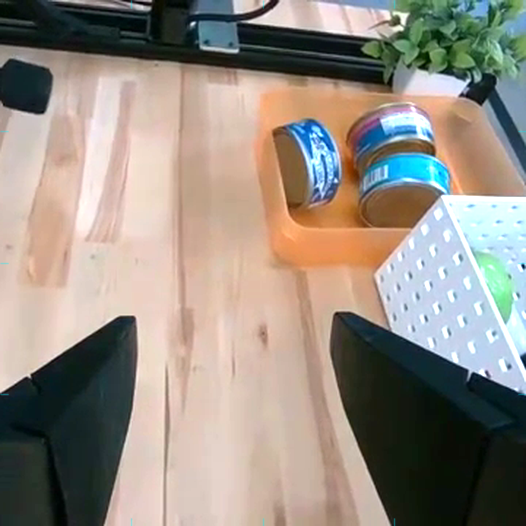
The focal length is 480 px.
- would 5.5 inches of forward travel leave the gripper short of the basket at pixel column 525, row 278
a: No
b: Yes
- b
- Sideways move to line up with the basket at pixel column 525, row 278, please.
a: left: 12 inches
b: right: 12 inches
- b
